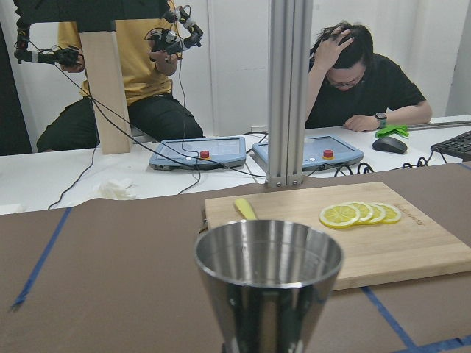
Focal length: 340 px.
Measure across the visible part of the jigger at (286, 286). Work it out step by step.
Real size ≈ 4.1 cm
Endpoints: (204, 286), (332, 286)
Size in pixels = 332 - 204 = 128 px
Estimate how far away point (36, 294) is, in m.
0.411
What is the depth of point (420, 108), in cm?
137.0
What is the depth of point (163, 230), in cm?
53.5
